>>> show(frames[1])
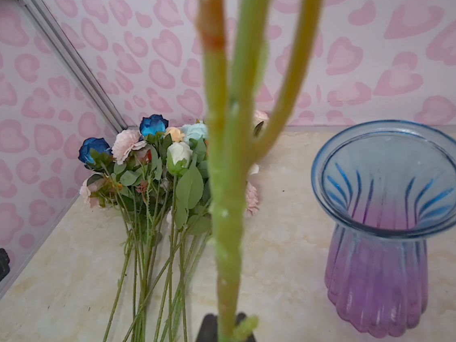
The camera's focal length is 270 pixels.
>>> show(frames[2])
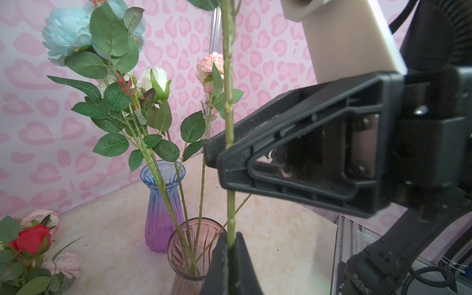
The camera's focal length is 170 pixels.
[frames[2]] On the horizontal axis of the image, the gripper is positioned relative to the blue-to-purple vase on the right.
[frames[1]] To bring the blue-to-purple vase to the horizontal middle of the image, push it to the left.
